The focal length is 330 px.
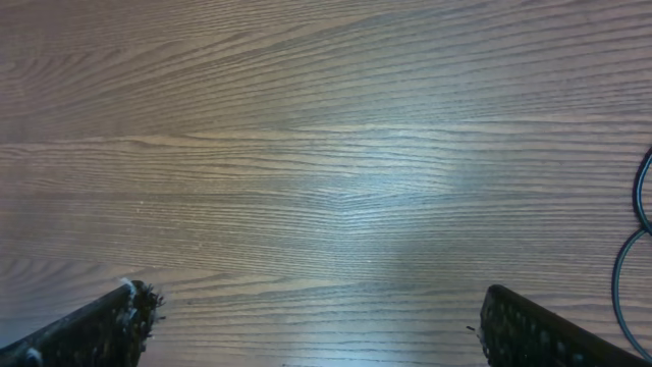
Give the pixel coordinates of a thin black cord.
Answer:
(634, 237)

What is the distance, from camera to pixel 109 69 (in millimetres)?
440

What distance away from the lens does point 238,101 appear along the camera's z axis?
0.389 metres

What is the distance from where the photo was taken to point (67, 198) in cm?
44.0

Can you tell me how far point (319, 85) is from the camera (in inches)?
14.40

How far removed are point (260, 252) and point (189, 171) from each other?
5.17 inches

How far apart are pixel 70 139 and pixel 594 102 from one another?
61.1 cm

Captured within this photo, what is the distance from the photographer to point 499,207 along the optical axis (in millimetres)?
312

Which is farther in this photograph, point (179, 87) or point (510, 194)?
point (179, 87)

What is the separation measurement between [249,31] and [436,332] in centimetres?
38.8

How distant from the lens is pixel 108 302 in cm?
7.7

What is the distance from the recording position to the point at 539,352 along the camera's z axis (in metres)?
0.073

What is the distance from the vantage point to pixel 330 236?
34.9 cm

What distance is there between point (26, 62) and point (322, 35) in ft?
1.461

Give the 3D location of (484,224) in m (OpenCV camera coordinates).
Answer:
(0.154, 0.041, 0.314)

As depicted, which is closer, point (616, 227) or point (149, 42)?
point (616, 227)

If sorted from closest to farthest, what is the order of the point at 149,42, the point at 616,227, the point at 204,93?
1. the point at 616,227
2. the point at 204,93
3. the point at 149,42

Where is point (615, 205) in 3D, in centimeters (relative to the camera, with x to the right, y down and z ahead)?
(25.9, 2.1, 28.9)
